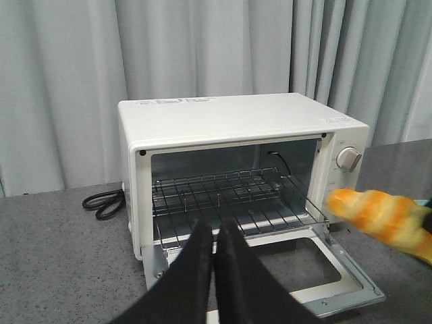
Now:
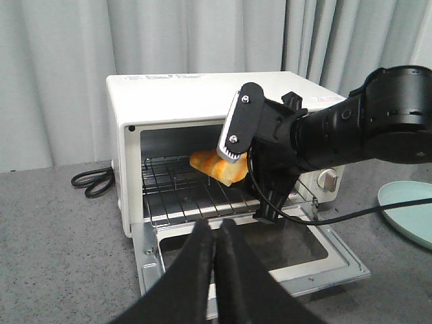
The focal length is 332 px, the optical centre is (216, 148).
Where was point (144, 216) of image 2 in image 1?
[154, 238]
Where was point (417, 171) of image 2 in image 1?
[429, 189]
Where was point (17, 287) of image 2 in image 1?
[28, 311]
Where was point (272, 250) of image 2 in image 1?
[283, 272]
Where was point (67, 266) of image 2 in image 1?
[77, 290]
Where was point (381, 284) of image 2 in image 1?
[397, 307]
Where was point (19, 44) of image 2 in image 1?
[35, 71]
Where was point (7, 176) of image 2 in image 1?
[20, 199]
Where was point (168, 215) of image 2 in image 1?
[178, 237]
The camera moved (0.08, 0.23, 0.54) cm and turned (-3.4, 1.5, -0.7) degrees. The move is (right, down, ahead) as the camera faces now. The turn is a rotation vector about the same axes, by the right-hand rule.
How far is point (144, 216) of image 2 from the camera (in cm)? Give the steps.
Match in image 1: (154, 238)
Lens distortion: small
Corrected for the turn = (154, 238) rotated by (3.4, -1.5, 0.7) degrees = (145, 217)
Shift in x = 145 - 144 = 1 px, too small to triangulate
Depth ~ 48.4 cm
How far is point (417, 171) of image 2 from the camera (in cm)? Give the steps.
Match in image 1: (429, 189)
Lens distortion: small
Corrected for the turn = (429, 189) rotated by (3.4, -1.5, 0.7) degrees = (415, 171)
Shift in x = 415 - 417 = -2 px, too small to triangulate
Depth ~ 75.6 cm
